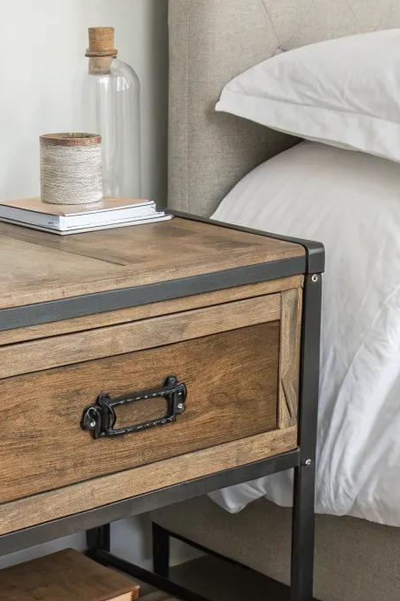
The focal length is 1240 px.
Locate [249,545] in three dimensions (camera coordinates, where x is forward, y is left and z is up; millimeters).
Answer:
(1725, -68, -338)

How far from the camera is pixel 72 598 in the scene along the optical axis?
1.41m

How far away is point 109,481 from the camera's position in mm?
1263

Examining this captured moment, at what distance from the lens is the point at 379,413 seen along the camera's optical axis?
150cm

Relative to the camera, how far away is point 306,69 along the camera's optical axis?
1.67m

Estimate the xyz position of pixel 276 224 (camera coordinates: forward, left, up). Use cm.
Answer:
(165, -10, 10)

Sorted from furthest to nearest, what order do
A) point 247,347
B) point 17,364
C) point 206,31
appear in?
point 206,31 → point 247,347 → point 17,364

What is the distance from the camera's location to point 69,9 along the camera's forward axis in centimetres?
175

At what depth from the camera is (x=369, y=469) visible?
149 centimetres

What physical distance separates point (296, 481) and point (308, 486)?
2 cm

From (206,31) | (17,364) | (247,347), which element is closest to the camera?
(17,364)

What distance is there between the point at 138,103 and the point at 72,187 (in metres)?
0.26

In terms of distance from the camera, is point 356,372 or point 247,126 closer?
point 356,372

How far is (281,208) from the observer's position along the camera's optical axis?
1662 millimetres

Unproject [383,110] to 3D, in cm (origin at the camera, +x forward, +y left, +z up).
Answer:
(158, -23, 24)

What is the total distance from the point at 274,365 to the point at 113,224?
262mm

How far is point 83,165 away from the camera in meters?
1.49

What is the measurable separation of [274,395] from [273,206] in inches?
13.3

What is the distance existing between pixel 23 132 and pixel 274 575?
70cm

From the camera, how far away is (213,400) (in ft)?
4.45

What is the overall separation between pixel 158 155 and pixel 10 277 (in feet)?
2.43
